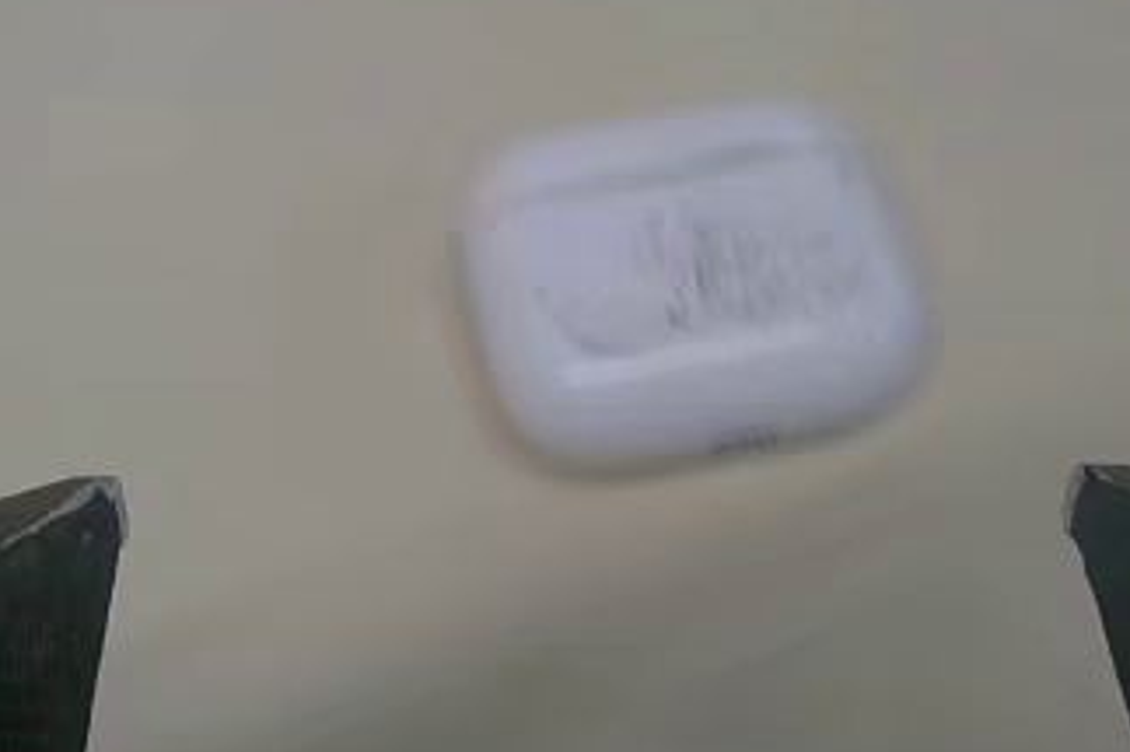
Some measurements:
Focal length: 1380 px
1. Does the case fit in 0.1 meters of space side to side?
Yes
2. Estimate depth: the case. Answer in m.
0.164 meters
